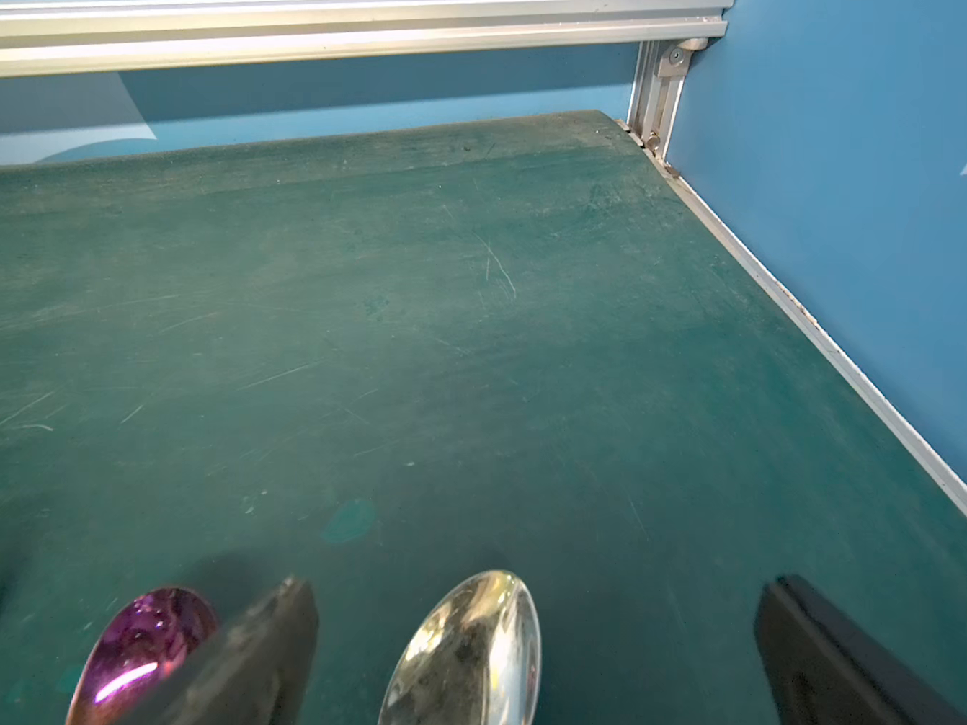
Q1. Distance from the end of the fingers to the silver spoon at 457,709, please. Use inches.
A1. 2.7 in

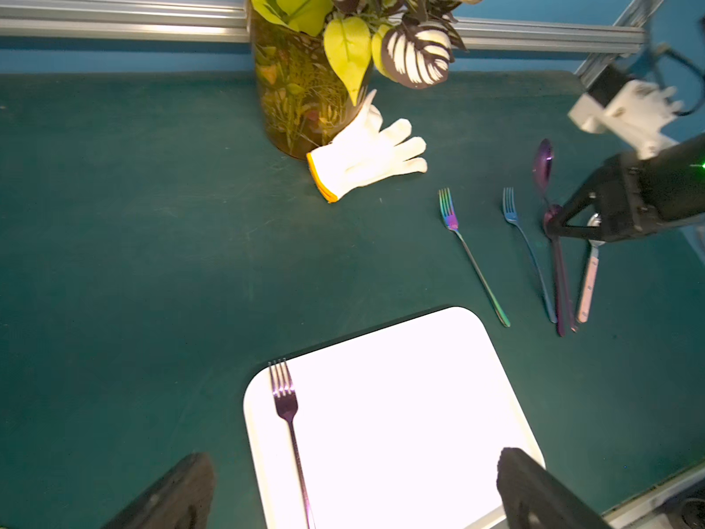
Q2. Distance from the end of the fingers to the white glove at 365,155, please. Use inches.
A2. 15.9 in

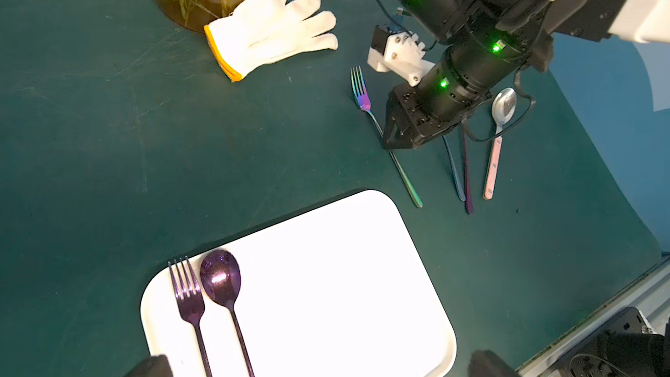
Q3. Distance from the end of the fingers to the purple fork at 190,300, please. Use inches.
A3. 9.8 in

